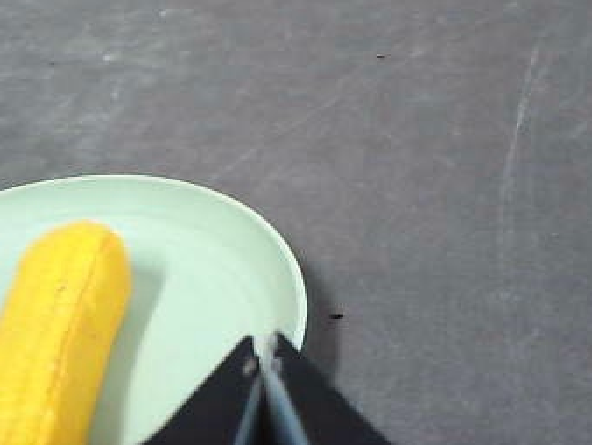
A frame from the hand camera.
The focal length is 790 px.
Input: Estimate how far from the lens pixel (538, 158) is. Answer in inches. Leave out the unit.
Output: 15.6
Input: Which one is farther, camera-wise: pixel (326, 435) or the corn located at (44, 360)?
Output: corn located at (44, 360)
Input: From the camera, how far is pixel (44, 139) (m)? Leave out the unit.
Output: 0.458
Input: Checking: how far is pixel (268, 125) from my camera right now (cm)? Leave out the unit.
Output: 45.0
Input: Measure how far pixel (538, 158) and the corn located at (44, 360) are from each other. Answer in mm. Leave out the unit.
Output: 260
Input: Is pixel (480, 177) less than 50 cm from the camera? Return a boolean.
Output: True
